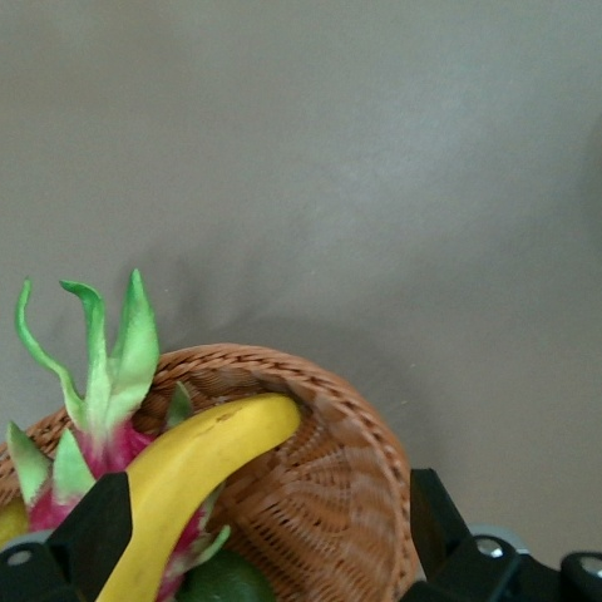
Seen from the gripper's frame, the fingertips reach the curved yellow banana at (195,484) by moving 0.043 m to the left, 0.042 m down and 0.078 m forward.
